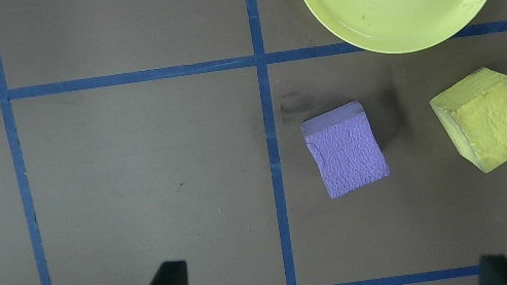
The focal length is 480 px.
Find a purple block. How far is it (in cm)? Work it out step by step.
Position in the image: (340, 142)
Edges: (328, 112), (360, 186)
Size in the image = √((360 - 328)² + (186 - 112)²) = 81 px
Real size ≈ 7.1 cm
Depth = focal length · real size / size in the image = 480 · 7.1 / 81 = 42.1 cm
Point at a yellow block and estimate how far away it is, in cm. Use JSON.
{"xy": [490, 125], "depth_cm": 39.3}
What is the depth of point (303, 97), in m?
0.45
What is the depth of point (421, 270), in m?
0.47
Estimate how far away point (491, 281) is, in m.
0.14
